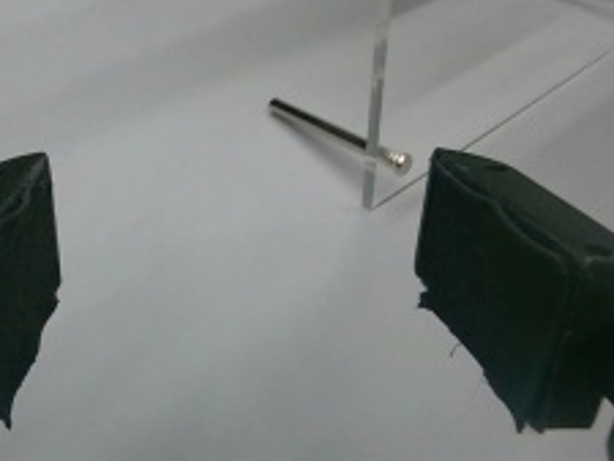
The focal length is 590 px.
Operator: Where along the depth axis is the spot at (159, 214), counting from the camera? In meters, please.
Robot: Around 0.209 m.
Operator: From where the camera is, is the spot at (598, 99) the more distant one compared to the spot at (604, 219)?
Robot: yes
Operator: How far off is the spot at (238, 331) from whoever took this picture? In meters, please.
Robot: The depth is 0.180 m.
